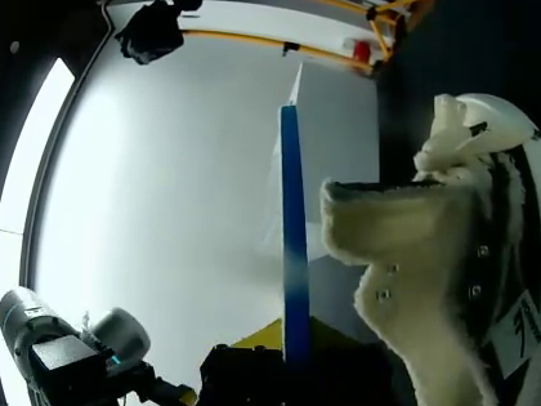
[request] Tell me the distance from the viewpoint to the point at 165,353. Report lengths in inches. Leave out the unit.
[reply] 55.2
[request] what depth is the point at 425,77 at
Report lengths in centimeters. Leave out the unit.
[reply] 27.9
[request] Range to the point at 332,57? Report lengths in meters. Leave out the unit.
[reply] 1.297
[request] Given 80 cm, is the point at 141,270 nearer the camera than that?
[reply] no
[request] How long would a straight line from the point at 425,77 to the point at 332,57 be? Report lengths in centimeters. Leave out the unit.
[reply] 120.3
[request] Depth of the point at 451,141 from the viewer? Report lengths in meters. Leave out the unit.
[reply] 0.118
